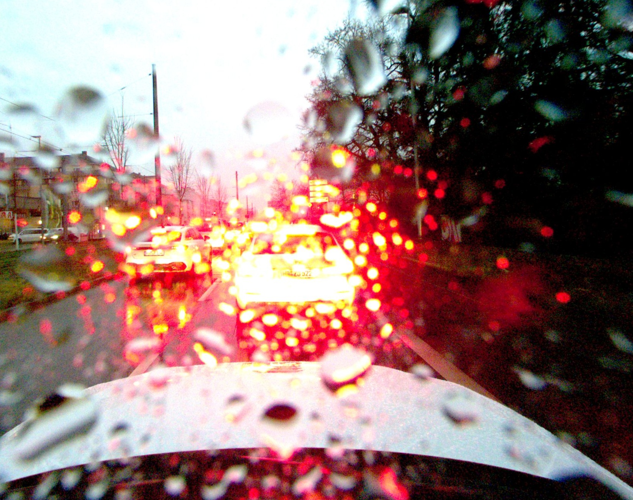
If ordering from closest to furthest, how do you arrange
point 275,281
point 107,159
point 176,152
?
point 275,281, point 107,159, point 176,152

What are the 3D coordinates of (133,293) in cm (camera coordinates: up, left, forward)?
(-113, 475, 927)

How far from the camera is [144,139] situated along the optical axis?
14182mm

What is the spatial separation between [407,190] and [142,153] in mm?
11147

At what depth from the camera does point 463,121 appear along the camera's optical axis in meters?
9.71

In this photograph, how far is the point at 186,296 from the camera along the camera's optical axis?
9.57 m

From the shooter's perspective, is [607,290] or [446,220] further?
[446,220]

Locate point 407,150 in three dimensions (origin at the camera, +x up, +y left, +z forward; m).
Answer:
(4.23, -3.81, 16.52)

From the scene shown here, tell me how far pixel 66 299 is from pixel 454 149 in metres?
9.59

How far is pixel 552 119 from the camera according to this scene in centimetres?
794

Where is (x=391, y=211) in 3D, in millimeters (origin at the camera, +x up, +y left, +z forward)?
(2087, -3811, 20551)

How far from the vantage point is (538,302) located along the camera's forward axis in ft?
22.7

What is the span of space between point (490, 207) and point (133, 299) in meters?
9.38

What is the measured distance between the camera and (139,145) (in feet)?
46.3

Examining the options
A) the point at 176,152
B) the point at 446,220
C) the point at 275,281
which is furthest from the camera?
the point at 176,152

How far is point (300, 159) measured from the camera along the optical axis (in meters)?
31.2

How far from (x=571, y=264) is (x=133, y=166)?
14.2 m

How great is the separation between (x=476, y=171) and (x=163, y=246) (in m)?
8.24

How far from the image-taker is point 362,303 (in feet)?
17.7

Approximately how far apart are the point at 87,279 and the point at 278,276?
6.33m

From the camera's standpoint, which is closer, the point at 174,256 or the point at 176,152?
the point at 174,256

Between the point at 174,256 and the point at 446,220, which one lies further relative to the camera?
the point at 446,220

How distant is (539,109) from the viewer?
8.25m
